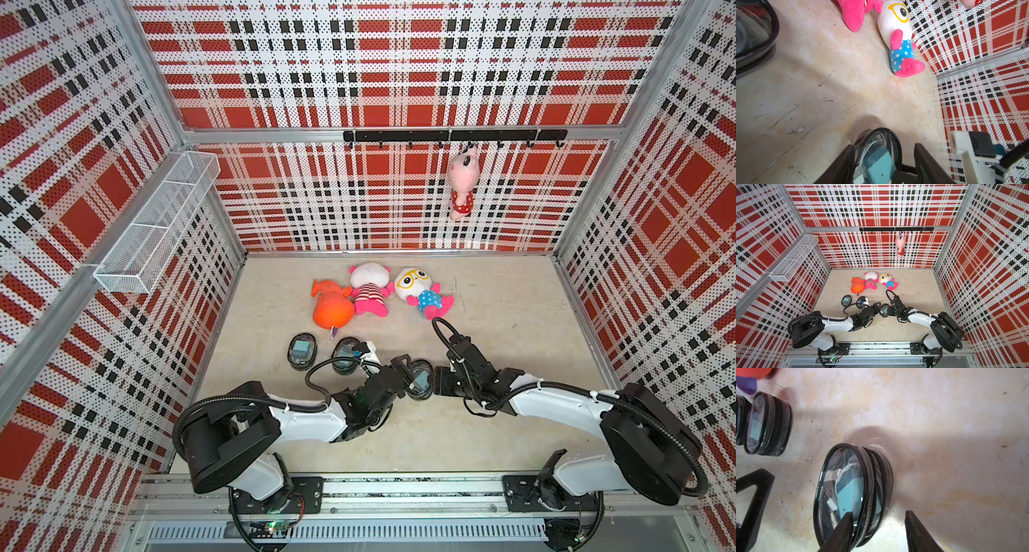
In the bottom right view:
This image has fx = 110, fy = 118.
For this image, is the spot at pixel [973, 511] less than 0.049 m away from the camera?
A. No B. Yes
A.
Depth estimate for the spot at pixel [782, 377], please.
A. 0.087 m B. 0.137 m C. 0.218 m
C.
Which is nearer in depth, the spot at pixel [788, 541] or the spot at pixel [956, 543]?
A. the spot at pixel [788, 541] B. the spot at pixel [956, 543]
B.
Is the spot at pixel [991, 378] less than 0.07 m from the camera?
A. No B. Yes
A.
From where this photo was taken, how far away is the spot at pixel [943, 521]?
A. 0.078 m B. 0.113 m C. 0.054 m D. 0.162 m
B.
